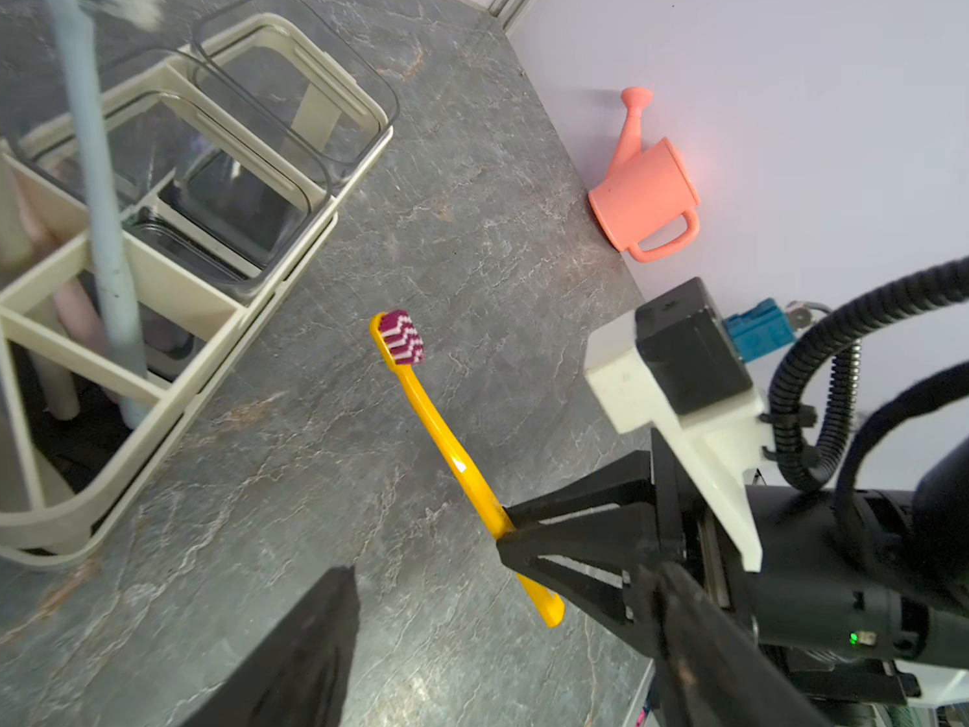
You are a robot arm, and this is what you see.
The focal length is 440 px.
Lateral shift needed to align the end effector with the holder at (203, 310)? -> left 3.8 in
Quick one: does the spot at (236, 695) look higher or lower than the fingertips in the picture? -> lower
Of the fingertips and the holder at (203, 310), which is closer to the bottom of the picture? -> the fingertips
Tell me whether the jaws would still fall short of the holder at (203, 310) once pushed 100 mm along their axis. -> no
